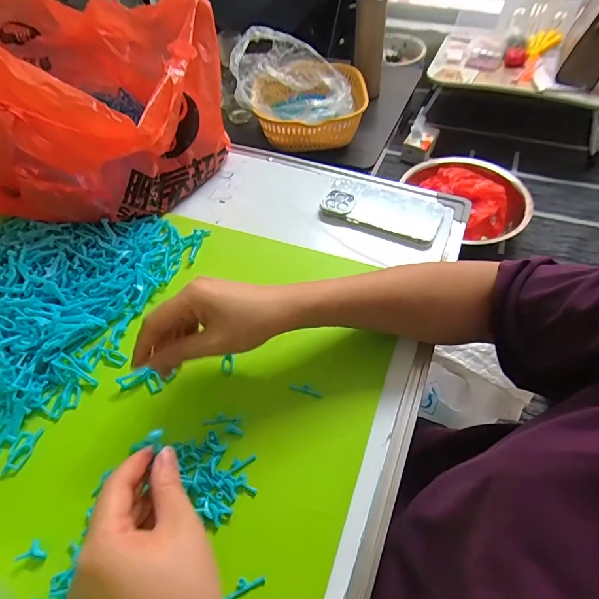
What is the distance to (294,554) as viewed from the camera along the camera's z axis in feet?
1.00

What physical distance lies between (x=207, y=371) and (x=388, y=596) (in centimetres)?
25.2

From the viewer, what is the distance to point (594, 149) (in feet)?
4.24

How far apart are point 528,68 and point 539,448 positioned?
1.42 meters

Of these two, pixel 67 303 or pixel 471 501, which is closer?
pixel 471 501

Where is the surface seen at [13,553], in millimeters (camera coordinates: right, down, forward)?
(-223, 199, 303)

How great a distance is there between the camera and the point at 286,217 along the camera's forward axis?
54.8 cm

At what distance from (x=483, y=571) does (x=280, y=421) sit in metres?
0.20

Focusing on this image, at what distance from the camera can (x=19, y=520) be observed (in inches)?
12.56

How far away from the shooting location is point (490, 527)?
0.23 meters

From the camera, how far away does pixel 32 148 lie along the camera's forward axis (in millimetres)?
415

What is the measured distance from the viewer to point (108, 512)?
234mm

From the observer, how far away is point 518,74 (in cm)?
121.2

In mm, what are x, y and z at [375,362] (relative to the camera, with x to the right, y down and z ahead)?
(79, 65, 391)

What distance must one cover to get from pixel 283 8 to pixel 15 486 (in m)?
1.46

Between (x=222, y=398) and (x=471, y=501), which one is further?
(x=222, y=398)

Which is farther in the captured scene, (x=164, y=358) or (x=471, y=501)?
(x=164, y=358)

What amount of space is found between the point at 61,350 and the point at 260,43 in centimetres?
67.3

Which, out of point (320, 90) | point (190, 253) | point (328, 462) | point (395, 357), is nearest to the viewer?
point (328, 462)

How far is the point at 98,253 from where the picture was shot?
18.46 inches

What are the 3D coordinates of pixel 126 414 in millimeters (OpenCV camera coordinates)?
(-166, 112, 373)

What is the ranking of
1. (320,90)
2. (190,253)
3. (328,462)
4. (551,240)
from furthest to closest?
(551,240) → (320,90) → (190,253) → (328,462)

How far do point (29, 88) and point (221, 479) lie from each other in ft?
1.45
